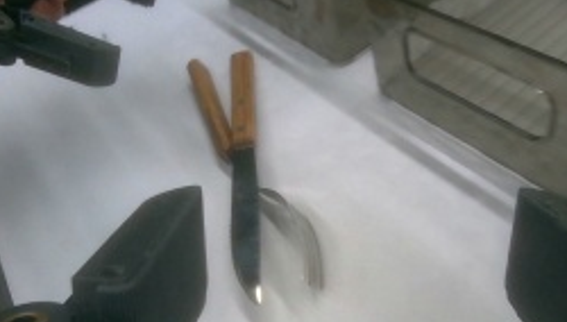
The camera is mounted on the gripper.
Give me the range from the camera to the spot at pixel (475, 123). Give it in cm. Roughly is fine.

24 centimetres.

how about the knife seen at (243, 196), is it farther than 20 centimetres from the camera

Yes

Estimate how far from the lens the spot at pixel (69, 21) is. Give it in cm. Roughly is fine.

The camera is 47 centimetres from the spot at pixel (69, 21).

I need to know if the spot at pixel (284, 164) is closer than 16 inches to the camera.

Yes

